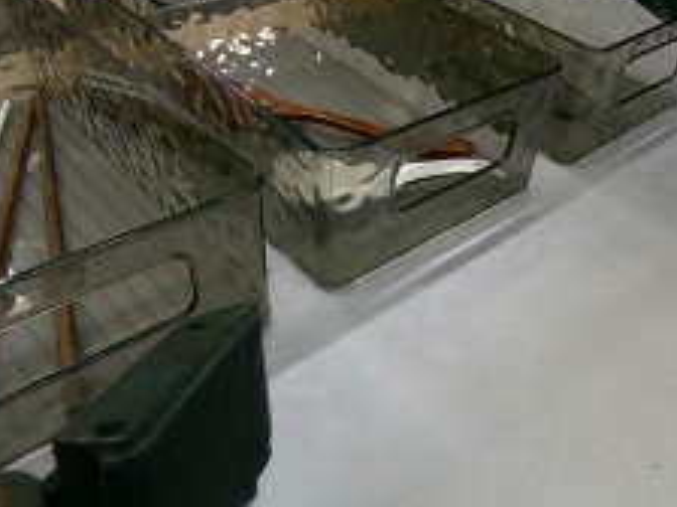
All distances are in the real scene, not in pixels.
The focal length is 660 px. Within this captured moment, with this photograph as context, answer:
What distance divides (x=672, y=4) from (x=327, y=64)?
250 millimetres

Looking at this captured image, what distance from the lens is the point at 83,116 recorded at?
38.9cm

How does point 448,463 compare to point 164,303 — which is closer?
point 448,463

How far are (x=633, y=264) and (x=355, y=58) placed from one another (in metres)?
0.248

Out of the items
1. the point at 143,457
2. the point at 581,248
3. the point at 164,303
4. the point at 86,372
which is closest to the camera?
the point at 143,457

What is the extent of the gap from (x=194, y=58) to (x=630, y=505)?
266mm

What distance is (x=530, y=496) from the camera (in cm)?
23.0

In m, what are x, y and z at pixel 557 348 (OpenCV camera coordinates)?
(0.099, 0.043, 0.285)

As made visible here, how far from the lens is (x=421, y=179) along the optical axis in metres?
0.344

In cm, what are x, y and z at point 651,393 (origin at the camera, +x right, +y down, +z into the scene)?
(13.5, 6.1, 26.4)

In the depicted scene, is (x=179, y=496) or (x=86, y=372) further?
(x=86, y=372)

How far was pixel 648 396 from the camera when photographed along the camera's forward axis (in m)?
0.263

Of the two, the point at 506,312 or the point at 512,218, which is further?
the point at 512,218

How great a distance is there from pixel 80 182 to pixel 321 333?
0.526 ft

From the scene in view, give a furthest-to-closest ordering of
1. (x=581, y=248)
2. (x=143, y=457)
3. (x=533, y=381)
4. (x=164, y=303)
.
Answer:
(x=581, y=248) > (x=164, y=303) > (x=533, y=381) > (x=143, y=457)

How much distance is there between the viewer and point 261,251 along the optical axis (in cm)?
26.3

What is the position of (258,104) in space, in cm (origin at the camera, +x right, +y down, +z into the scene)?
(-3.2, -6.2, 28.8)

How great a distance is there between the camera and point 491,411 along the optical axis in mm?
259

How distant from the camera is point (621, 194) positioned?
1.233ft

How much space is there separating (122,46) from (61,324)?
0.534 ft

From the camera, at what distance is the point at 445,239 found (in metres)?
0.340

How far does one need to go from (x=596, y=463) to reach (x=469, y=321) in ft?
0.284

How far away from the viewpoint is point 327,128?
1.350 feet
